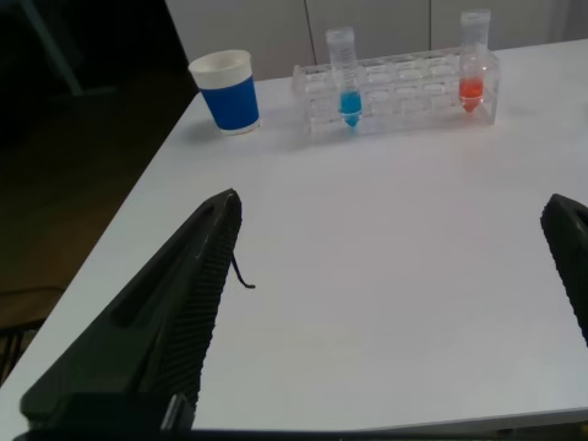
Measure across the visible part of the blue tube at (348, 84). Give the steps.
Real size ≈ 11.1 cm
Endpoints: (338, 28), (356, 126)
Size in the image = √((356 − 338)² + (126 − 28)²) = 100 px
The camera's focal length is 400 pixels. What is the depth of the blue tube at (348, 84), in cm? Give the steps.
Depth = focal length × real size / size in the image = 400 × 11.1 / 100 = 44.4 cm
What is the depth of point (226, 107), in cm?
50.7
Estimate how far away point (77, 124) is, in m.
2.610
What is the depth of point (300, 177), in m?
0.440
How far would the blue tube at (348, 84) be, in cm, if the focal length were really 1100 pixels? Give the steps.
Depth = focal length × real size / size in the image = 1100 × 11.1 / 100 = 122.1 cm
